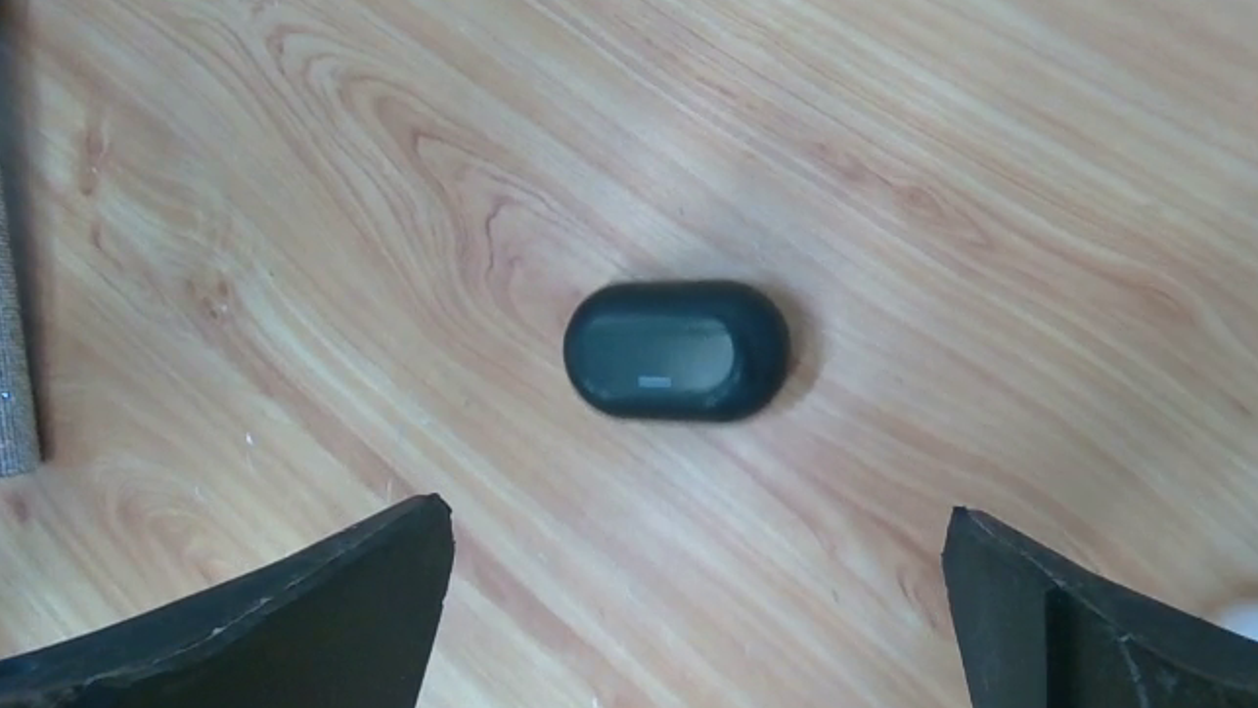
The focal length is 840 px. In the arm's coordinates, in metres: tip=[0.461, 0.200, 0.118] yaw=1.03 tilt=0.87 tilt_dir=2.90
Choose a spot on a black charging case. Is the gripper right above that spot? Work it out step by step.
Black charging case: at (673, 351)
Where the gripper would land: (819, 464)
Offset right in the picture ~ -0.033 m
Offset up in the picture ~ 0.032 m
Picture right, in the arm's axes = (cos(yaw), sin(yaw)) = (cos(1.03), sin(1.03)) = (0.515, 0.857)
Picture up, in the arm's axes = (-sin(yaw), cos(yaw)) = (-0.857, 0.515)
Move = offset right * picture right + offset up * picture up = -0.033 * (0.515, 0.857) + 0.032 * (-0.857, 0.515) = (-0.044, -0.012) m
Target = tip + move = (0.461, 0.200) + (-0.044, -0.012) = (0.417, 0.188) m
Length of the move = sqrt((-0.044)**2 + (-0.012)**2) = 0.046 m
Lined up (within 0.02 m)? 0.046 >= 0.02, so no
